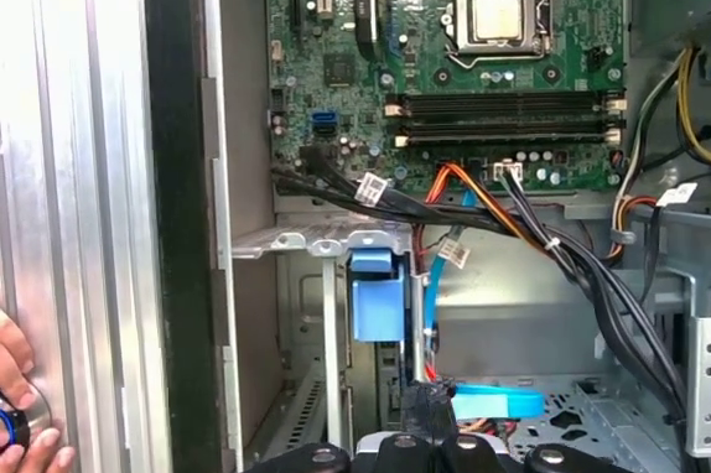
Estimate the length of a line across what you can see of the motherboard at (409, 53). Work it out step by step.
True size: about 24.2 cm
Edges: (269, 53), (622, 53)
Size in the image = 622 - 269 = 353 px
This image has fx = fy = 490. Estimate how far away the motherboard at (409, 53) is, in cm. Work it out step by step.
Depth = focal length * true size / size in the image = 490 * 24.2 / 353 = 33.6 cm
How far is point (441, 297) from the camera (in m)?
0.37
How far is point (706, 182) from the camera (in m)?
0.33
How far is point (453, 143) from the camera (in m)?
0.33
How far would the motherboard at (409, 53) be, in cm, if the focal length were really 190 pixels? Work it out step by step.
Depth = focal length * true size / size in the image = 190 * 24.2 / 353 = 13.0 cm
